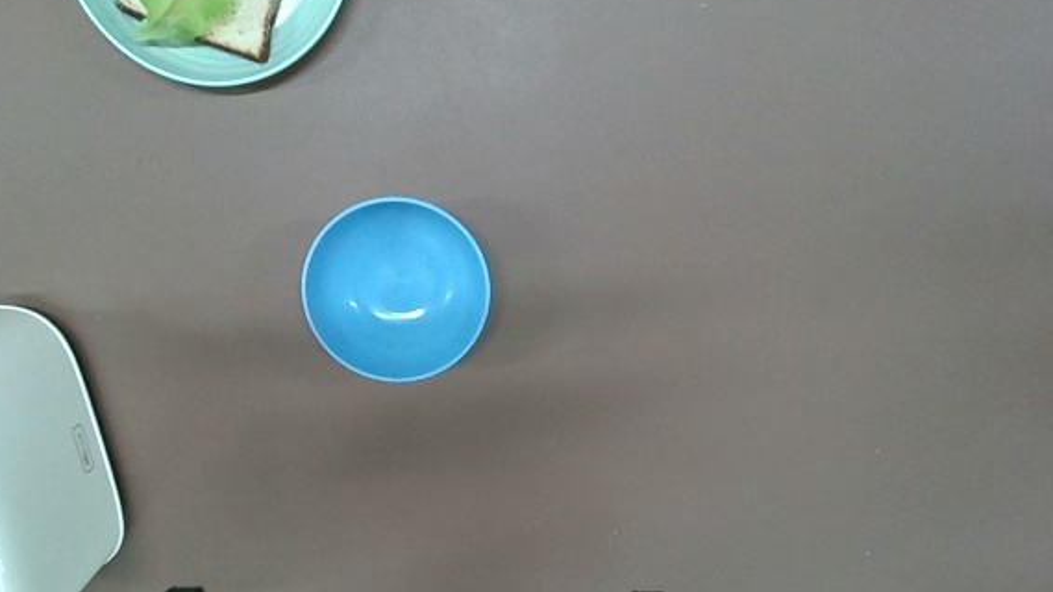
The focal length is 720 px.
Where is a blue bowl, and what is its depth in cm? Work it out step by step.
Position in the image: (396, 276)
Opposite edges: (302, 289), (489, 289)
Span in pixels = 489 - 302 = 187 px
Real span ≈ 13.4 cm
Depth = focal length · real span / span in pixels = 720 · 13.4 / 187 = 51.6 cm
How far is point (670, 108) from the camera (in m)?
0.533
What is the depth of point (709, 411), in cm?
59.5
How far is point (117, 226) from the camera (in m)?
0.543
